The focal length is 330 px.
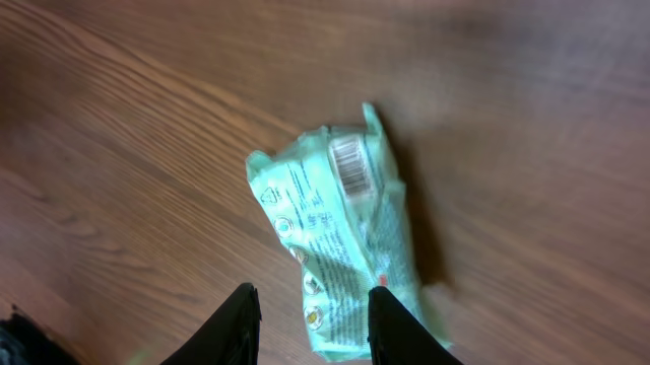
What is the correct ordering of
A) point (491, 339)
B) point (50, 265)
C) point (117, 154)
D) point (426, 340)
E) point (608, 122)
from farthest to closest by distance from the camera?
point (50, 265) > point (117, 154) > point (491, 339) > point (608, 122) > point (426, 340)

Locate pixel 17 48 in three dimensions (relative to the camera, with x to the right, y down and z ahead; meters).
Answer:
(-0.239, -0.105, 0.257)

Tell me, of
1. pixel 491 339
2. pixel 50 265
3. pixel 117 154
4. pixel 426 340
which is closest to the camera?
pixel 426 340

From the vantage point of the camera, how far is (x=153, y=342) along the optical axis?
0.993 ft

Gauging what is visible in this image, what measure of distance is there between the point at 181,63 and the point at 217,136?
0.162ft

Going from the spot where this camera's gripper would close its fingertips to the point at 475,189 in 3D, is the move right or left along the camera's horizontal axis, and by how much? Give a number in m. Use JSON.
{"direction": "right", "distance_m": 0.073}

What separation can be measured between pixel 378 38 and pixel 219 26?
9.1cm

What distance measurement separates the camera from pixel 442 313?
18.0 cm

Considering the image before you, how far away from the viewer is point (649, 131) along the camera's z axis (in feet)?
0.412

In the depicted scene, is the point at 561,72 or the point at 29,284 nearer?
the point at 561,72

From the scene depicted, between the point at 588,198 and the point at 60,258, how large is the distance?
0.425m

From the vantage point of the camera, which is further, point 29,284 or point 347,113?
point 29,284

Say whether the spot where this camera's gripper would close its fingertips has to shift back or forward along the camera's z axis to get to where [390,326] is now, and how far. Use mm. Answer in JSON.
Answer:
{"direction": "back", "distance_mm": 26}

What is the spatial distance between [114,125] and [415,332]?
0.254m

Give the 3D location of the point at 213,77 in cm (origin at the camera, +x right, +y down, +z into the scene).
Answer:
(-6.4, -6.1, 19.4)

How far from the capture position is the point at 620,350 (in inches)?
5.95

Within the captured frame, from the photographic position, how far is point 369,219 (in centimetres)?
14.7

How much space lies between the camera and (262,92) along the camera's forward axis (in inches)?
7.27

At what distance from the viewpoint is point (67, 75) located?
0.244 meters

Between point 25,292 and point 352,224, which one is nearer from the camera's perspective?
point 352,224

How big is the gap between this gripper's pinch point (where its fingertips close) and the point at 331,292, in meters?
0.058

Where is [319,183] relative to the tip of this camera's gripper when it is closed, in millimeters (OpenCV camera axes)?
(-1, -34, 52)

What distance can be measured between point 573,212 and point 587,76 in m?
0.057

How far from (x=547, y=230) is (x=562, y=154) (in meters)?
0.035

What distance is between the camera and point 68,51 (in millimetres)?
236

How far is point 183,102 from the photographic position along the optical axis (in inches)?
8.21

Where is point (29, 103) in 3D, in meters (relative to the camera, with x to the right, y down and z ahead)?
(-0.243, -0.064, 0.271)
